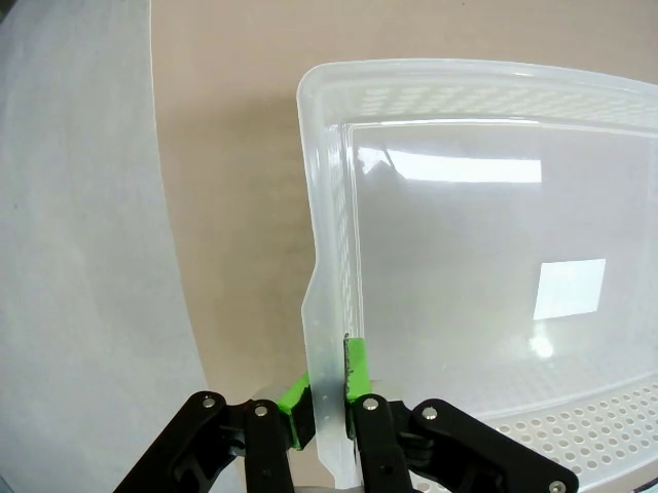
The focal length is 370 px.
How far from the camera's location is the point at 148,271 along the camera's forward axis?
1.106 m

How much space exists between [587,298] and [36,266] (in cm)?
161.1

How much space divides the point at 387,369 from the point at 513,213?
0.366 feet

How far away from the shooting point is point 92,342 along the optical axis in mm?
1206

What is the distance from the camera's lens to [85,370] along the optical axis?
49.12 inches

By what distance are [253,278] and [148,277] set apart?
1066 millimetres

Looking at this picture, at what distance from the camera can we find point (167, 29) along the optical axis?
16.1cm

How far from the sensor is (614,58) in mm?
148

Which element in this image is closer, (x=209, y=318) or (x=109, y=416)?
(x=209, y=318)

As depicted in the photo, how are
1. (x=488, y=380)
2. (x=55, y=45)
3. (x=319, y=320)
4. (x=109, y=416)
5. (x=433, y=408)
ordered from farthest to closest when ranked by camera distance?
1. (x=109, y=416)
2. (x=55, y=45)
3. (x=488, y=380)
4. (x=319, y=320)
5. (x=433, y=408)

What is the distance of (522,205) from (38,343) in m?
1.783

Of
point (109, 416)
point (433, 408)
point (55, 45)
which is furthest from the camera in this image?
point (109, 416)

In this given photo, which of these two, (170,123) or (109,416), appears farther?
(109,416)

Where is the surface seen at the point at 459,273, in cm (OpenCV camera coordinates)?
(6.9, 1.2, 18.9)

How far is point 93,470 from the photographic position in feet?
4.758

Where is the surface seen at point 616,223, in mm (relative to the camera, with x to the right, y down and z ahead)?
(171, -17, 175)

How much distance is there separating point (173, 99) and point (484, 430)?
0.646 ft

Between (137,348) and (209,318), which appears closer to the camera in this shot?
(209,318)

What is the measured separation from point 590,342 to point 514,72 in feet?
0.624

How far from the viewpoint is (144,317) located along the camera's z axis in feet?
3.784

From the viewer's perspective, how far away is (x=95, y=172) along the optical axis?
3.369 ft

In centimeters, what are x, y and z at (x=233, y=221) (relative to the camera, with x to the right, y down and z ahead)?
(-4.9, -1.6, 18.9)

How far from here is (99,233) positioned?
3.555 feet
